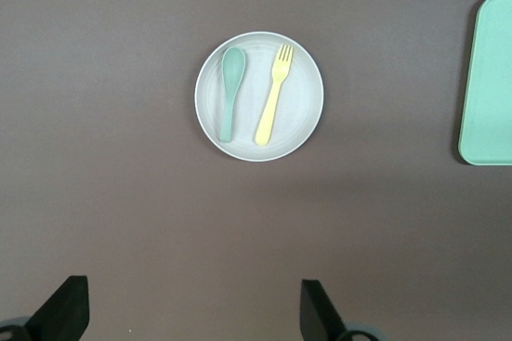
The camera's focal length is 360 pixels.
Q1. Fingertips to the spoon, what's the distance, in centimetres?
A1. roughly 44.2 cm

